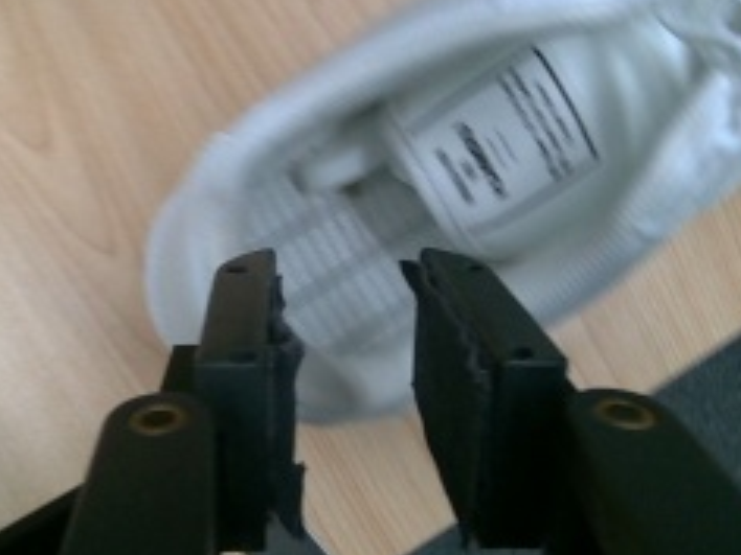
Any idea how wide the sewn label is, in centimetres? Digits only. 4.3
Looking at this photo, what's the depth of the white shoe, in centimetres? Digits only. 18.0
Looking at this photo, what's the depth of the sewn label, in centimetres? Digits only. 18.4
